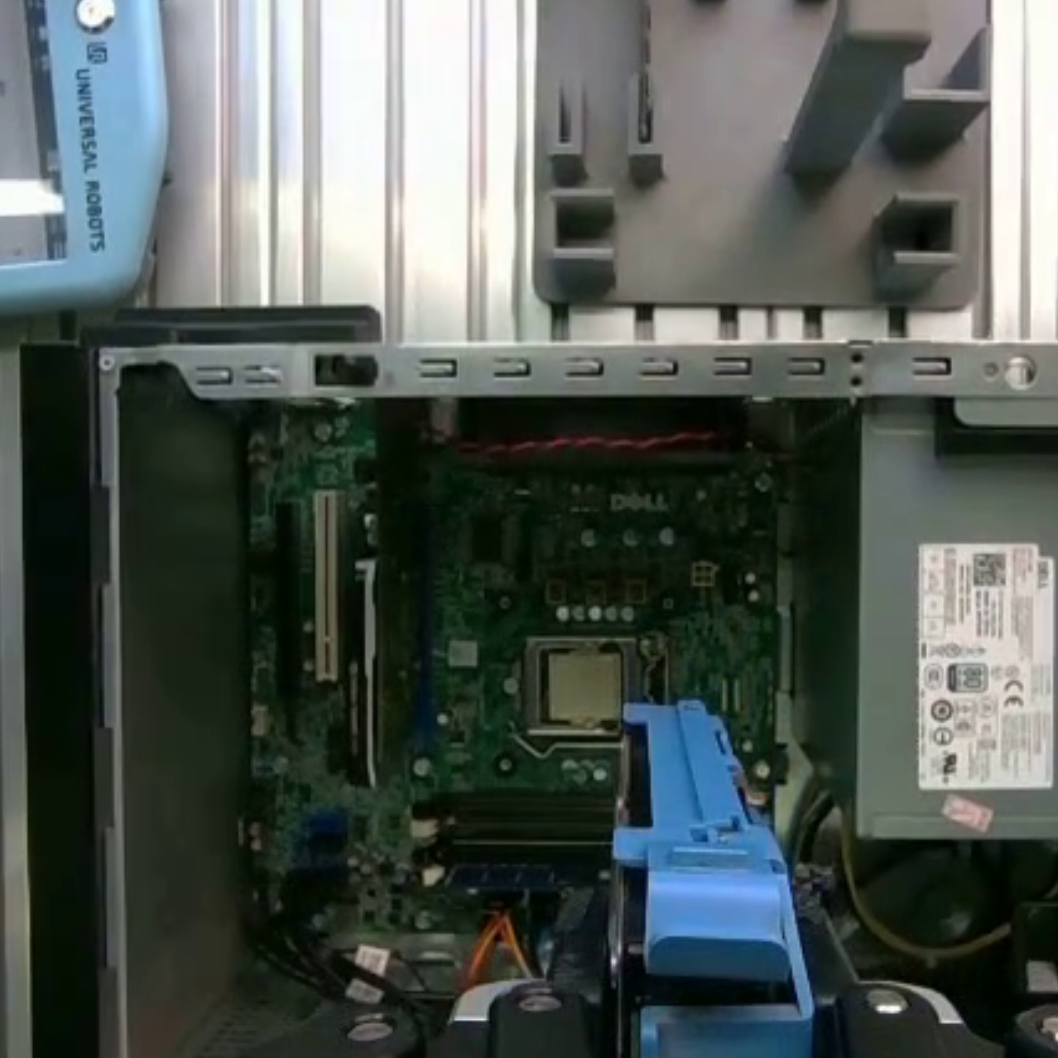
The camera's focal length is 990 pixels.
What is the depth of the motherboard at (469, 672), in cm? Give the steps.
Physical size ≈ 24.3 cm
Opposite edges: (253, 671), (779, 674)
Size in pixels = √((779 - 253)² + (674 - 671)²) = 526 px
Depth = focal length × physical size / size in pixels = 990 × 24.3 / 526 = 45.7 cm
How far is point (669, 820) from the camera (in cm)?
16.4
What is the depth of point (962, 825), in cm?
30.9
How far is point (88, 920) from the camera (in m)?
0.301
